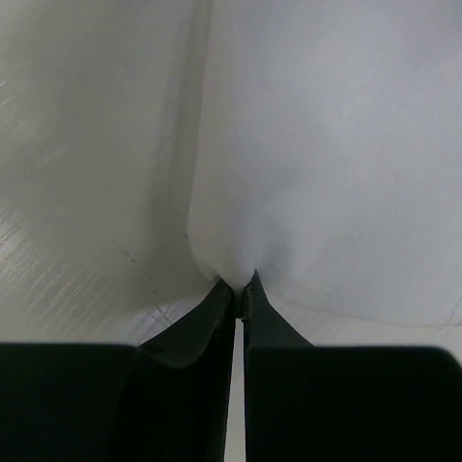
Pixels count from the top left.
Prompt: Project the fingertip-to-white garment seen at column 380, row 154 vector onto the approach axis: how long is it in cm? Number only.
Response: 3.9

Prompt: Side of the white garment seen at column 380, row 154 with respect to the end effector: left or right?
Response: right

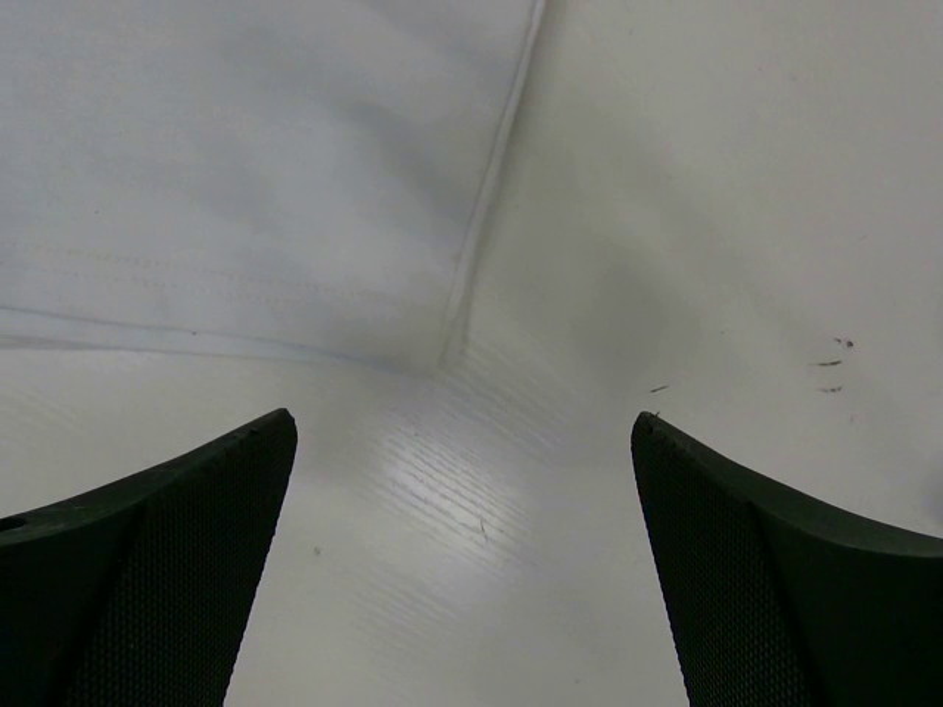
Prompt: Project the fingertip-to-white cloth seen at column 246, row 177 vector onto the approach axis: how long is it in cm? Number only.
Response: 8.1

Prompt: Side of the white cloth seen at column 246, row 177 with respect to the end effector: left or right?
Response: left

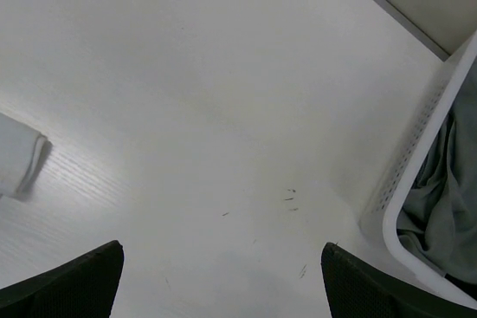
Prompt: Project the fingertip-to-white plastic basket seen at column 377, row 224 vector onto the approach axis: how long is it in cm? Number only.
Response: 13.6

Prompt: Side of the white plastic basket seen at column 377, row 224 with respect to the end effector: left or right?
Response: right

